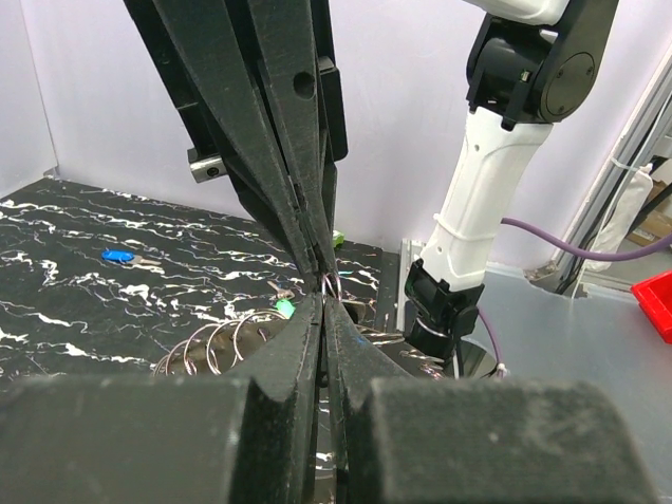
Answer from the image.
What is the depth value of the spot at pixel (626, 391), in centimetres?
59

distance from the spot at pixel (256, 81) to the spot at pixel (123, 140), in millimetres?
782

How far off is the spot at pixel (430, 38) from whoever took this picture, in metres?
0.63

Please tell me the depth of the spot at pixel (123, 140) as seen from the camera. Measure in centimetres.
81

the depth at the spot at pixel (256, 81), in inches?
6

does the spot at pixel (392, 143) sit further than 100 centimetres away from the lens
nope

